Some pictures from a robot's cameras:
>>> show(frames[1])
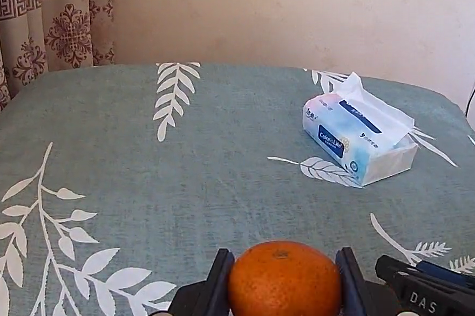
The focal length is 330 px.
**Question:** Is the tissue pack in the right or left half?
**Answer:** right

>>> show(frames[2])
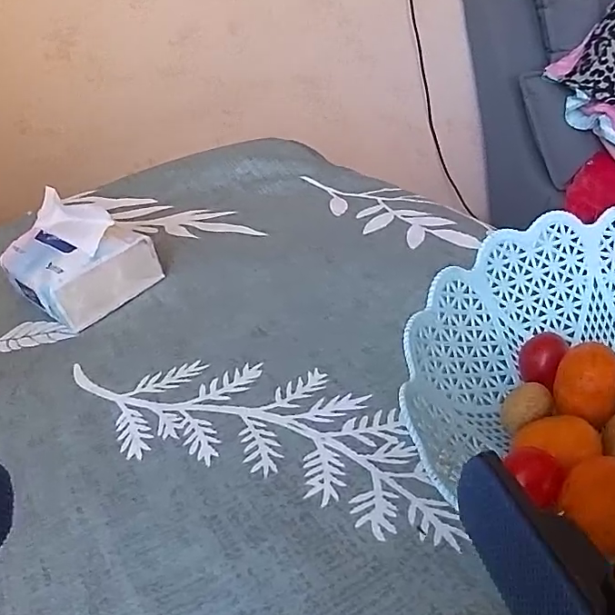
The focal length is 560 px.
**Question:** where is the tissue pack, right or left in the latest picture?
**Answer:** left

